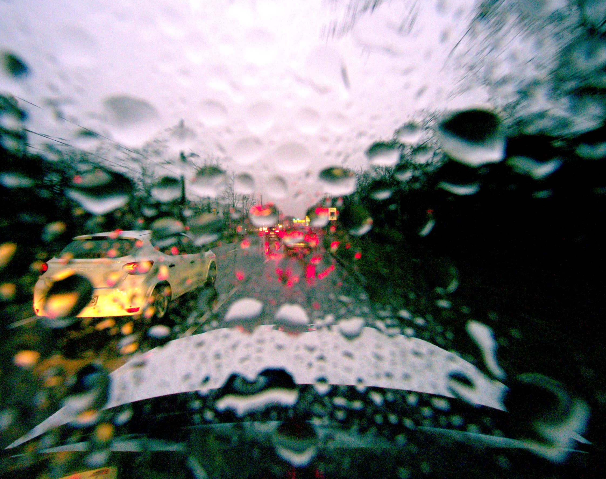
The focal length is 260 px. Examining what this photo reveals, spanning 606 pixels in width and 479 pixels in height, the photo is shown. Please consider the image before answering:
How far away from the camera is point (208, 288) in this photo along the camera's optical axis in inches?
239

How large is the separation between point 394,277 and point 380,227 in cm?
1350

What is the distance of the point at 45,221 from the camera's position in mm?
34424

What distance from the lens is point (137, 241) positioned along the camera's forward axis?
3703mm

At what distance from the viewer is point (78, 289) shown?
3.09 m

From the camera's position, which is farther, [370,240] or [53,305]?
[370,240]

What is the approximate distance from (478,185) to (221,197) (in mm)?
23654

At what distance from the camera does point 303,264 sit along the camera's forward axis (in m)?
13.8

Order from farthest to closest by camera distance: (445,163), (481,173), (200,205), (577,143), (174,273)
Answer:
(200,205) → (445,163) → (481,173) → (577,143) → (174,273)

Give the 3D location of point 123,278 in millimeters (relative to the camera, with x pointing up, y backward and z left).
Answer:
(-510, -3355, 2376)

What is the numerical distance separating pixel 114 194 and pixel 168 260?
2565 cm

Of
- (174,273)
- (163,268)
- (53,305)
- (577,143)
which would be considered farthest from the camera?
(577,143)

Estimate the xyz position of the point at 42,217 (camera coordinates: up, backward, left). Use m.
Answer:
(3.00, -34.70, 36.60)

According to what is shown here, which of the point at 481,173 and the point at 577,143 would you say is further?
the point at 481,173

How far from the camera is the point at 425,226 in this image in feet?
41.2

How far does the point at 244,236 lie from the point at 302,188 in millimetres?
11145

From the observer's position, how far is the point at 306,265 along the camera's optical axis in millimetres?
13833

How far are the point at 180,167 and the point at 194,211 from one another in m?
11.8

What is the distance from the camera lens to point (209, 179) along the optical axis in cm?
2204

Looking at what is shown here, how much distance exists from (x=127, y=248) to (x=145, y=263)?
38 cm

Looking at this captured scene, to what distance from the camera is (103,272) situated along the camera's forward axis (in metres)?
3.20

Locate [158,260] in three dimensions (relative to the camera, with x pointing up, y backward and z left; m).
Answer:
(-0.34, -4.21, 2.39)

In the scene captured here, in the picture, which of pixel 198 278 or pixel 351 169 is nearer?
pixel 198 278
